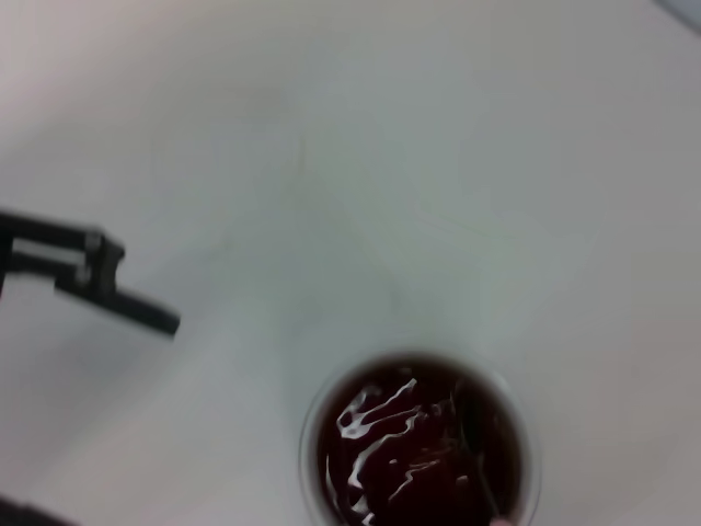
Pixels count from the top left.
1. So how far away from us is the surface at x=436, y=132 in this picture? Round it.
The surface at x=436, y=132 lies at roughly 13 inches from the camera.
2. how far away is the surface at x=381, y=315 from the camera in this shot
Round it.
The depth of the surface at x=381, y=315 is 12 inches.
3. The surface at x=556, y=265 is how far from the camera? Round it.
Looking through the camera, the surface at x=556, y=265 is about 13 inches away.
4. How far away does the surface at x=269, y=215 sit from the point where this was shot? Round it.
From the viewpoint of this photo, the surface at x=269, y=215 is 13 inches away.
5. what is distance of the surface at x=298, y=182 to the camera
Round it.
The camera sees the surface at x=298, y=182 at a depth of 13 inches.
6. What's the length of the vector from the surface at x=269, y=215 to the surface at x=298, y=182? Round it.
Going straight from the surface at x=269, y=215 to the surface at x=298, y=182 covers 1 inch.
